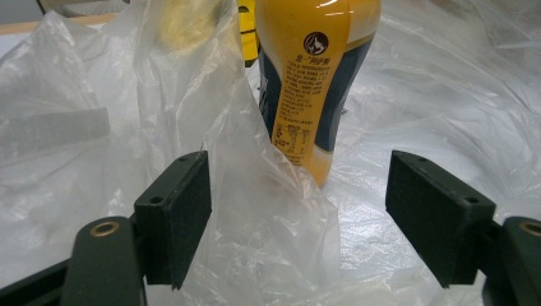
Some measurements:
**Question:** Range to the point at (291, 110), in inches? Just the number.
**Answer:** 5.9

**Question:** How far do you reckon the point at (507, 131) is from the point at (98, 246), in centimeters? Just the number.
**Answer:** 33.8

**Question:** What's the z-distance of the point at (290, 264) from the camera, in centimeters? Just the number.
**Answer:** 16.2

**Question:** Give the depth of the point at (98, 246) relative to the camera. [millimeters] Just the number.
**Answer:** 58

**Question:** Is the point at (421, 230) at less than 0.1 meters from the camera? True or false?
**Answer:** true

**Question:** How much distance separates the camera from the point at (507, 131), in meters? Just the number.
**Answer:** 0.265

